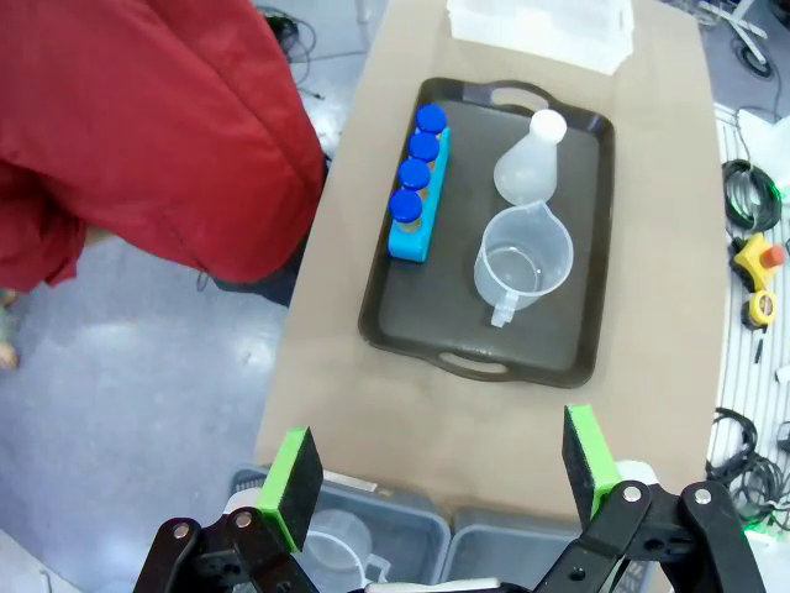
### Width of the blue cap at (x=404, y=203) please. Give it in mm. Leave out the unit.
34

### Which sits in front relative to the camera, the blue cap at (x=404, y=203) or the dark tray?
blue cap

